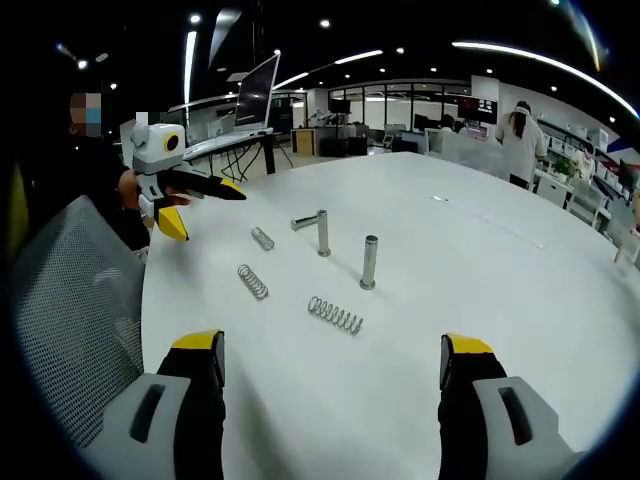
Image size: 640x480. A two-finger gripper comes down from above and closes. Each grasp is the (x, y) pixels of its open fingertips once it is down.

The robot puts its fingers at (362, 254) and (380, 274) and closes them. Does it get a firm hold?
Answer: Yes

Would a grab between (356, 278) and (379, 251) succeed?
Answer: Yes

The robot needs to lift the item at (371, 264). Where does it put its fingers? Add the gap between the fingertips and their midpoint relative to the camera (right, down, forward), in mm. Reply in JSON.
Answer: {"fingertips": [[353, 252], [388, 277]], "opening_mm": 49, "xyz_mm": [42, 19, 207]}

